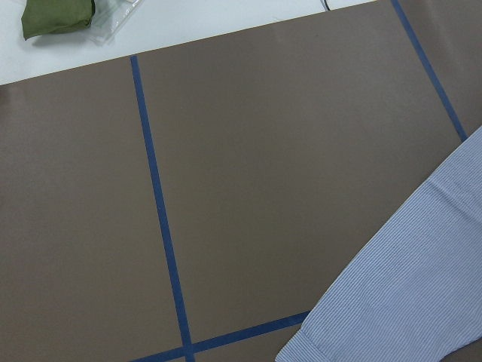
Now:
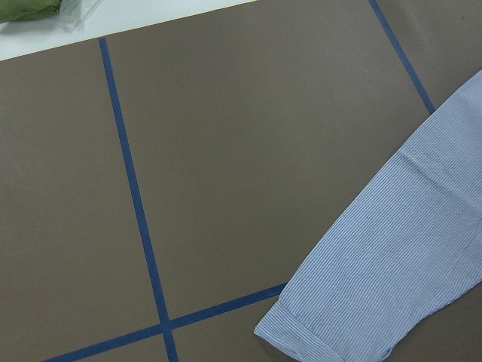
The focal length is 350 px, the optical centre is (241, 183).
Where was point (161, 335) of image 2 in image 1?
[183, 358]
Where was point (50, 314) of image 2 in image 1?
[77, 330]
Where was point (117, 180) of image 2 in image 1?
[144, 200]
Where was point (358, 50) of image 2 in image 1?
[389, 73]
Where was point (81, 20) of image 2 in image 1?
[112, 34]
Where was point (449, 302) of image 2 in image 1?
[476, 339]
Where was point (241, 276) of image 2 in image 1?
[264, 302]
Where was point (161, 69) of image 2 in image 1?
[190, 89]
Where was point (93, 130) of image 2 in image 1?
[121, 148]
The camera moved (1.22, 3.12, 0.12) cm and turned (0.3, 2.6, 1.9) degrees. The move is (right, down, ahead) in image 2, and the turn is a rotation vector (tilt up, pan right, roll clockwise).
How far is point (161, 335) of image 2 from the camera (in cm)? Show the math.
Same point in image 1: (183, 358)
Lens distortion: small
Without the rotation = (183, 358) rotated by (-0.3, -2.6, -1.9) degrees = (172, 364)
Shift in y = 364 - 335 = 29 px
Pixels from centre = 364 - 183 = 181 px
Depth = (focal length * move down - pixels from centre * move ahead) / shift = (350 * 3.12 - 181 * 0.12) / 29 = (1092 - 21.72) / 29 = 1070.28 / 29 = 36.9 cm
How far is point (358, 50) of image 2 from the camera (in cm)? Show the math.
Same point in image 1: (389, 73)
Lens distortion: small
Without the rotation = (389, 73) rotated by (-0.3, -2.6, -1.9) degrees = (367, 72)
Shift in y = 72 - 50 = 22 px
Pixels from centre = 72 - 183 = -111 px
Depth = (focal length * move down - pixels from centre * move ahead) / shift = (350 * 3.12 - (-111) * 0.12) / 22 = (1092 - (-13.32)) / 22 = 1105.32 / 22 = 50.2 cm
